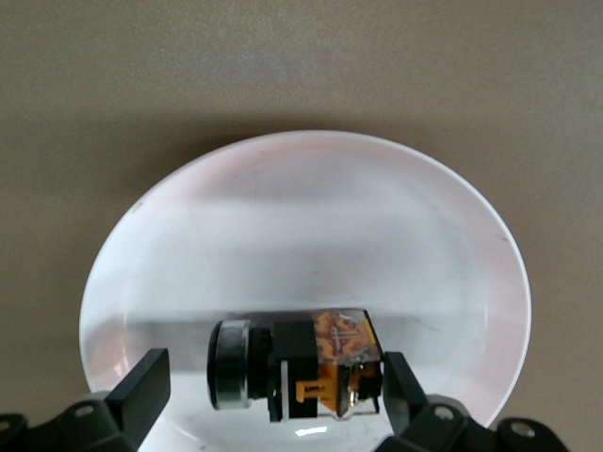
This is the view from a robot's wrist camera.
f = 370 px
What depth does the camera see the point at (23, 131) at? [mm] 135
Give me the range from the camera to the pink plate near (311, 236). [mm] 152
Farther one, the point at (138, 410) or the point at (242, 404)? point at (242, 404)
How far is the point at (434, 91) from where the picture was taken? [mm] 139
